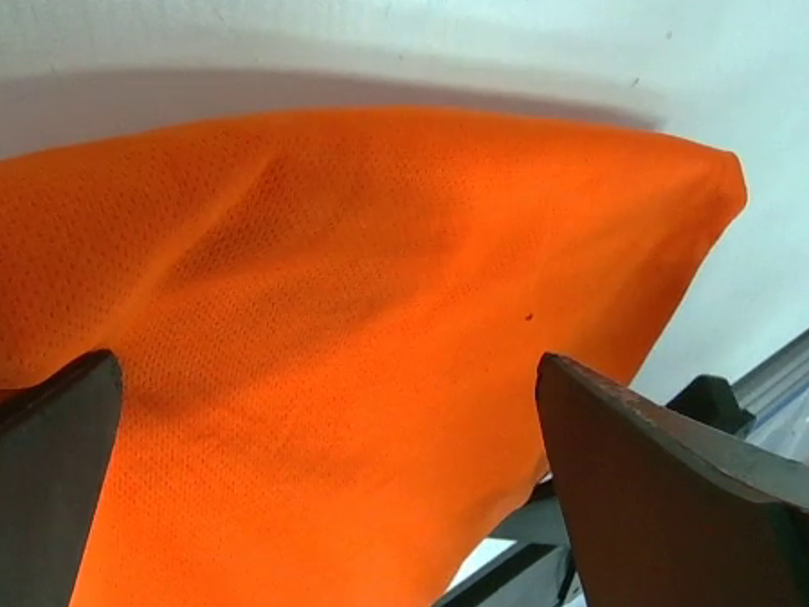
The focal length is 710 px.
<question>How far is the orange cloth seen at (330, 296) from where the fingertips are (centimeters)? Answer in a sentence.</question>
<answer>The orange cloth seen at (330, 296) sits 1.7 centimeters from the gripper's fingertips.</answer>
